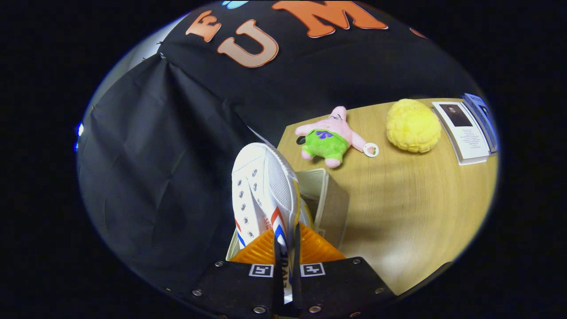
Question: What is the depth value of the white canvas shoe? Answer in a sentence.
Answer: It's 5.4 inches away.

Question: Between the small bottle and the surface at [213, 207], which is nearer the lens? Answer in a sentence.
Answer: I can't find the small bottle in this picture.

